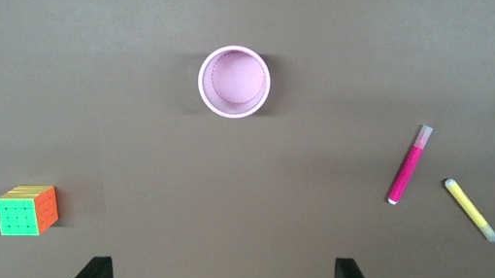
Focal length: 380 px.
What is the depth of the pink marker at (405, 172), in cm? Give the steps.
Actual size: about 13.3 cm
Edge pixels: (391, 203), (428, 126)
Size in pixels = sqrt((428 - 391)^2 + (203 - 126)^2) = 85 px
Depth = focal length * actual size / size in pixels = 380 * 13.3 / 85 = 59.5 cm
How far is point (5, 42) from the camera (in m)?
0.563
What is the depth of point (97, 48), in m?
0.562
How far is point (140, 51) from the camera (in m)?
0.561
